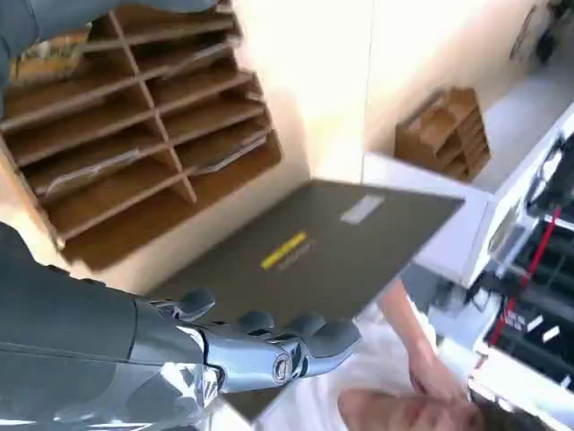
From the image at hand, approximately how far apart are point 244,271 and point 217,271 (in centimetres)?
3.7

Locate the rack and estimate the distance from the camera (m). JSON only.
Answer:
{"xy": [129, 135], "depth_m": 0.310}

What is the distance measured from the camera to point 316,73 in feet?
1.70

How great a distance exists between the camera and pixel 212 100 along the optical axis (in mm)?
369

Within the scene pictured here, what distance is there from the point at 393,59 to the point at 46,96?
0.55m

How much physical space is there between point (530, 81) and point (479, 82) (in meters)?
0.45

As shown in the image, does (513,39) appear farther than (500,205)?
Yes

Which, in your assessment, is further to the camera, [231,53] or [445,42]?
[445,42]

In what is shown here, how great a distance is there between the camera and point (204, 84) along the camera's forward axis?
342 mm

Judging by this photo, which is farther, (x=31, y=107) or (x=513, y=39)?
(x=513, y=39)

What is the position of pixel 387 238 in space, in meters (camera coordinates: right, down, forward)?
(0.113, 0.026, 0.447)

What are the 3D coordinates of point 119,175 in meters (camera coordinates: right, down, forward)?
(-0.138, -0.033, 0.311)

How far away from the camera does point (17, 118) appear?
248mm

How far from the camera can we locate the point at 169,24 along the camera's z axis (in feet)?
1.03

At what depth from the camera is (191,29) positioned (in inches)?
12.64

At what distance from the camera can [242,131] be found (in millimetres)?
370

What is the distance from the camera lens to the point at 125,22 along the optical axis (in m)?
0.30

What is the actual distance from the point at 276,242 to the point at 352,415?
41.0 centimetres
